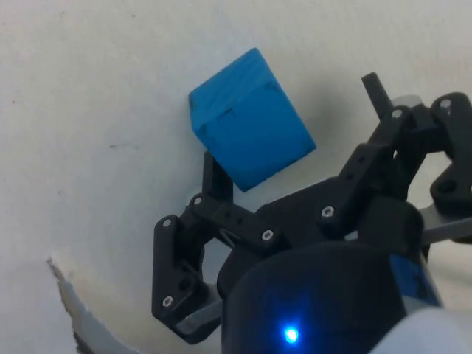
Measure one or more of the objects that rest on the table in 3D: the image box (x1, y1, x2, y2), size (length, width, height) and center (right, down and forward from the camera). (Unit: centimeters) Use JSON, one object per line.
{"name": "blue cube", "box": [189, 49, 316, 191], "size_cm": [5.0, 4.7, 5.1], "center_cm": [0.7, -3.4, 25.2]}

